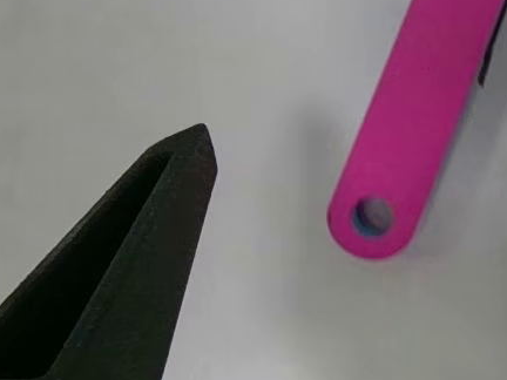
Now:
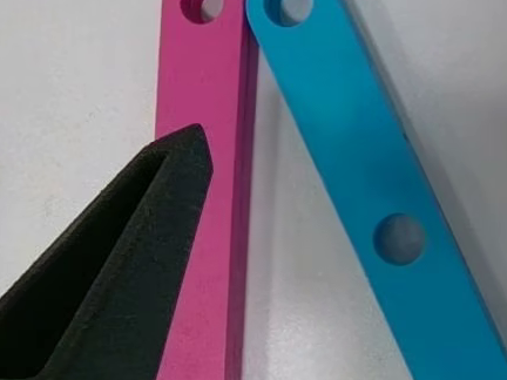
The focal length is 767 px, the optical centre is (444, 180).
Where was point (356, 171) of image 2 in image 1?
out of view
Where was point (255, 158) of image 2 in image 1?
out of view
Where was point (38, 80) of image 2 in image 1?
out of view
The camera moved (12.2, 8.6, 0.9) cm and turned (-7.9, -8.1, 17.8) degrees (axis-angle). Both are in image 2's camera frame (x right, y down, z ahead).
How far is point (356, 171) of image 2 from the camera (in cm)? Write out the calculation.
In image 1: out of view, so can't triangulate
Depth by eye ~ 14.4 cm
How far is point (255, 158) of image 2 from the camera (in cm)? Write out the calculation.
In image 1: out of view, so can't triangulate
Depth by eye ~ 15.5 cm
